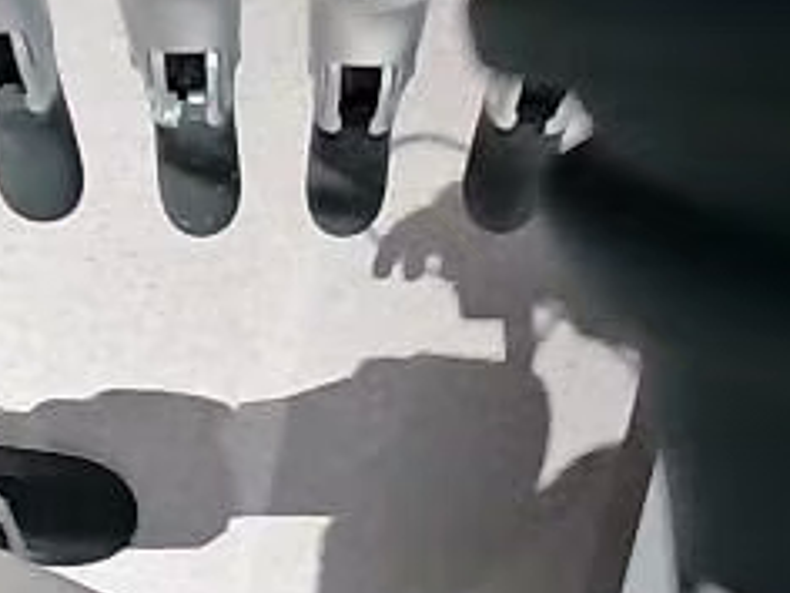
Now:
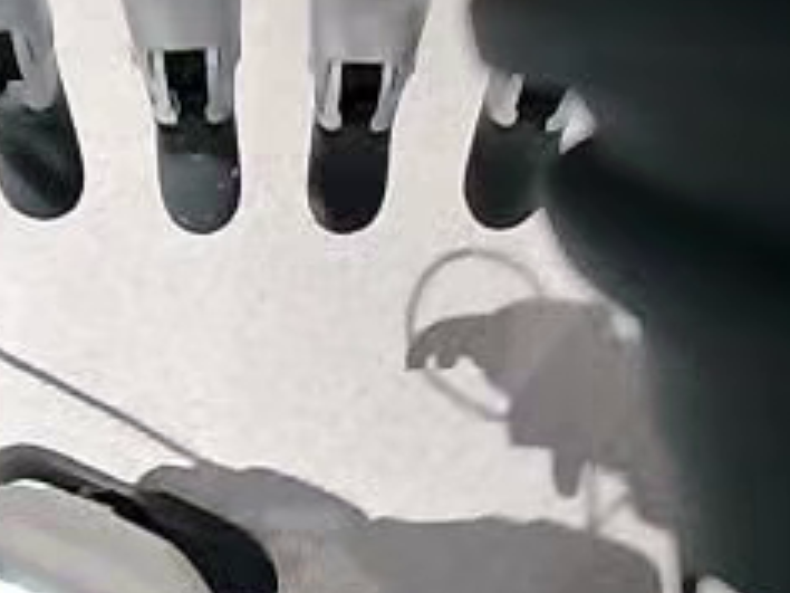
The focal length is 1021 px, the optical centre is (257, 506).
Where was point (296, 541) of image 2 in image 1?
[151, 451]
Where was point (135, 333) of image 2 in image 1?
out of view
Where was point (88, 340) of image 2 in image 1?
out of view
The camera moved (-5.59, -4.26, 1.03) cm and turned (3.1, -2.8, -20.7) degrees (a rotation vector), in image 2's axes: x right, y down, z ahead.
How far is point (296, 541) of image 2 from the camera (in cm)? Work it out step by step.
Same point in image 1: (151, 451)
Lens distortion: small
Without the rotation = (151, 451) rotated by (-3.1, 2.8, 20.7) degrees = (217, 480)
Shift in x = 217 - 296 = -79 px
Pixels from centre = 217 - 257 = -40 px
Depth = (focal length × move right - pixels from centre × move ahead) / shift = (1021 × (-5.59) - (-40) × 1.03) / (-79) = (-5707.39 - (-41.2)) / (-79) = -5666.19 / (-79) = 71.7 cm
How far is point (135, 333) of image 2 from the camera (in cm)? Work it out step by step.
Same point in image 1: out of view, so can't triangulate
Depth ≈ 67.3 cm
